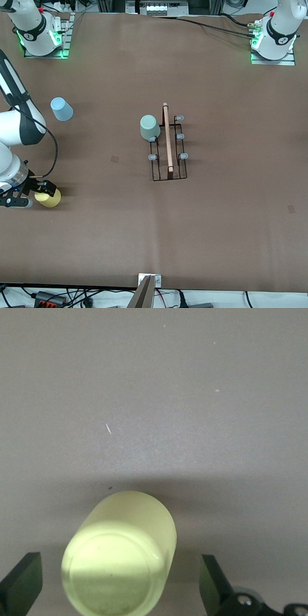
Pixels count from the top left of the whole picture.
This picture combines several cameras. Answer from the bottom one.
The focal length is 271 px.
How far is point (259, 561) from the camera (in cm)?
21.3
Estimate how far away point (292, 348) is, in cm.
21.5
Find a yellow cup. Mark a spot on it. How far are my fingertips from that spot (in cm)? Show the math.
Where the fingertips would meet: pixel (123, 561), depth ≈ 16.4 cm
Yellow cup: pixel (118, 564), depth ≈ 13.9 cm
Ahead = object depth - fingertip depth = 13.9 - 16.4 = -2.5 cm
Right of the fingertips ≈ -0.1 cm
Down from the fingertips ≈ -0.8 cm
Distance = √(ahead² + right² + down²) = √((-2.5)² + (-0.1)² + (-0.8)²) = 2.6 cm
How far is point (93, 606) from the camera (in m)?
0.141
